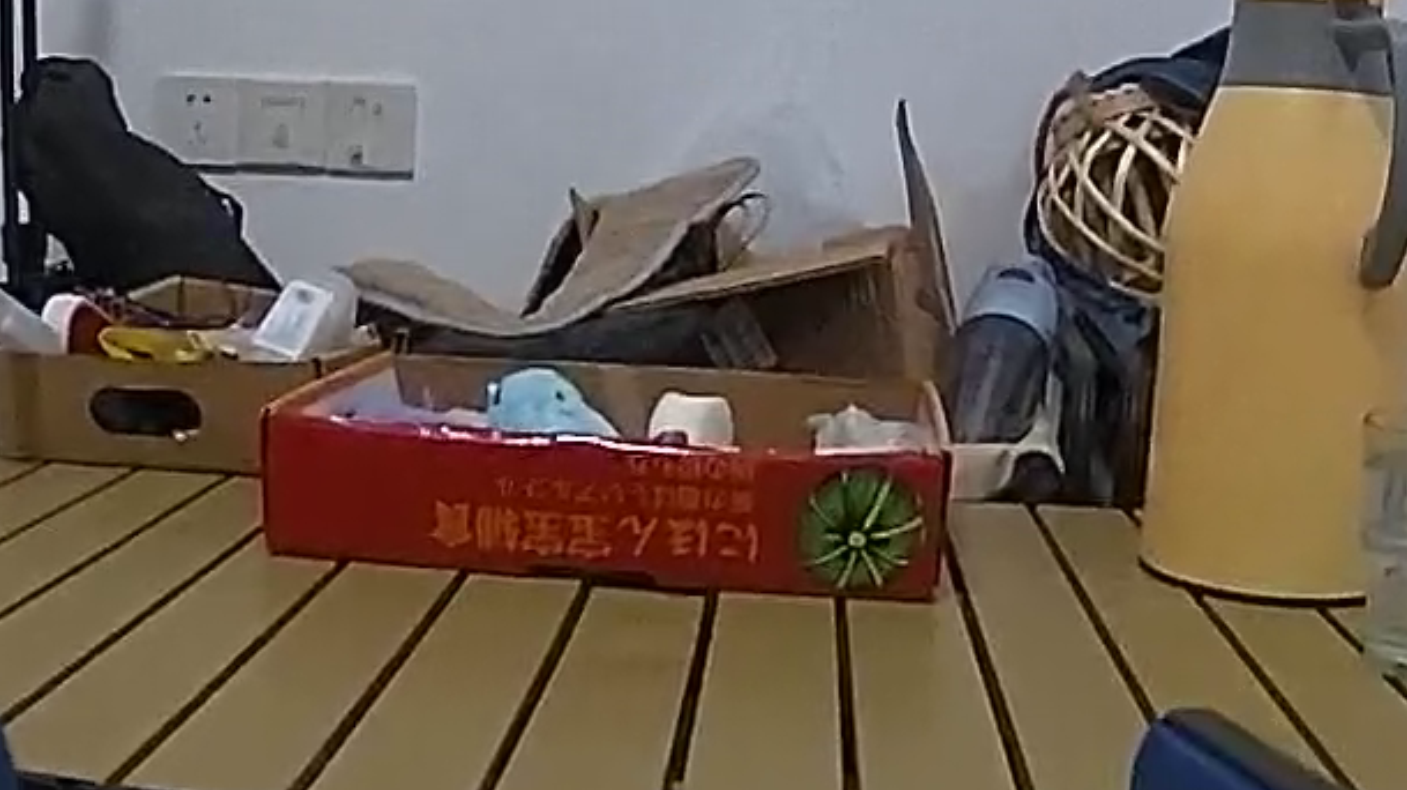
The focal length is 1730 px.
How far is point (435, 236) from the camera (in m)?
1.624
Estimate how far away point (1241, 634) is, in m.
0.731
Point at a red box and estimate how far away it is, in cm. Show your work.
Location: (786, 520)
Endpoints: (264, 458), (945, 492)
Apparent size = sqrt((945 - 264)^2 + (492 - 458)^2) = 682 px
Physical size ≈ 32.4 cm
Distance from the camera = focal length * physical size / apparent size = 1730 * 32.4 / 682 = 82.2 cm
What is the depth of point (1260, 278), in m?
0.780
